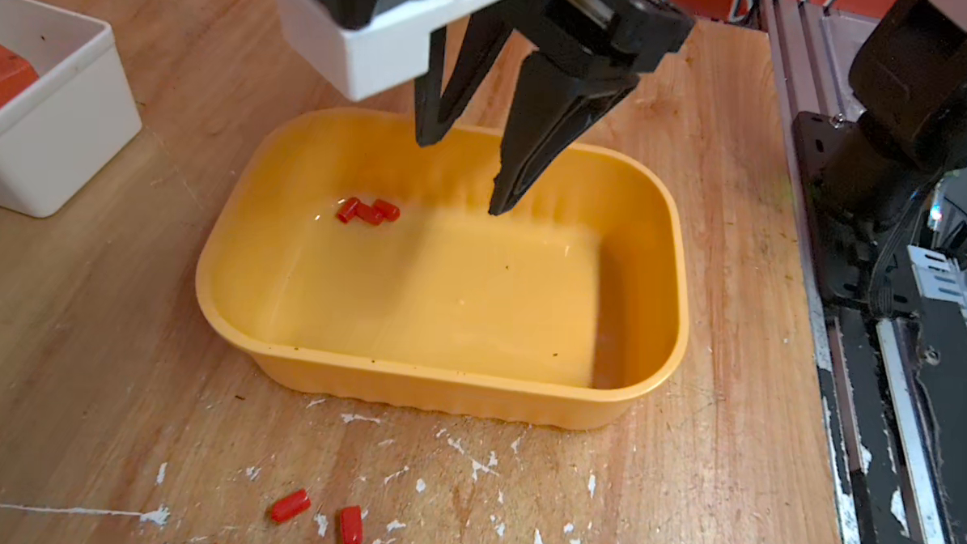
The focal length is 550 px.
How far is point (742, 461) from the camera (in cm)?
31.2
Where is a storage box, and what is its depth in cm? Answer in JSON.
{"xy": [456, 309], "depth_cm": 34.2}
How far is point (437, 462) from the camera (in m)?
0.29
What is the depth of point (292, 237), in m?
0.35
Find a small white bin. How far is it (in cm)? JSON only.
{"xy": [46, 141], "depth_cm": 32.1}
